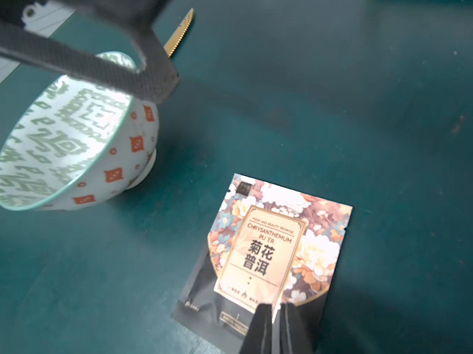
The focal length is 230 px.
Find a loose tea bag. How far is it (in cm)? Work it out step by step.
Pixel: (281, 249)
Edge pixels: (200, 255), (327, 292)
Apparent span = sqrt((327 - 200)^2 + (292 - 255)^2) = 132 px
Actual span ≈ 7.9 cm
Distance from the camera = focal length * actual span / apparent span = 230 * 7.9 / 132 = 13.8 cm
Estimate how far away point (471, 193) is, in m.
0.118
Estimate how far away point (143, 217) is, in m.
0.176
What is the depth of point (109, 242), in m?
0.176
